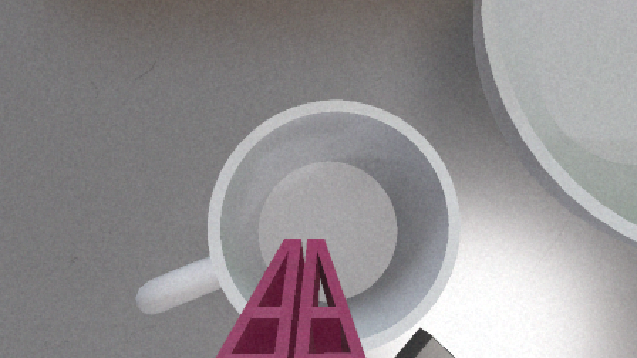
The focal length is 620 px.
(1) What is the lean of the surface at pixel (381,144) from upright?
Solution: 4 deg.
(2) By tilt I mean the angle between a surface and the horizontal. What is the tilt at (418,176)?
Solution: 87 deg.
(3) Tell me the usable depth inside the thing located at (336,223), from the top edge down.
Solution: 6.4 centimeters.
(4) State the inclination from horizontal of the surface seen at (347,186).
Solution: 0 deg.
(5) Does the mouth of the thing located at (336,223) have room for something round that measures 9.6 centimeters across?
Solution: No.
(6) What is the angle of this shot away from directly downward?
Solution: 6 deg.
